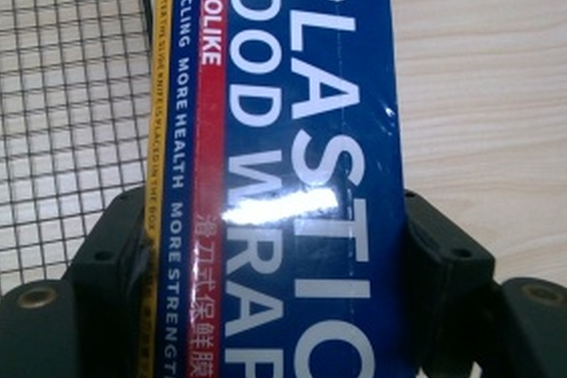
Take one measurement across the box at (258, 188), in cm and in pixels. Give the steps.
Real size ≈ 5.0 cm
Edges: (149, 188), (401, 188)
Apparent size = 401 − 149 = 252 px
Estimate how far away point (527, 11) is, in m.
0.290
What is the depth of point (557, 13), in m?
0.291
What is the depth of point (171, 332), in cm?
7.7
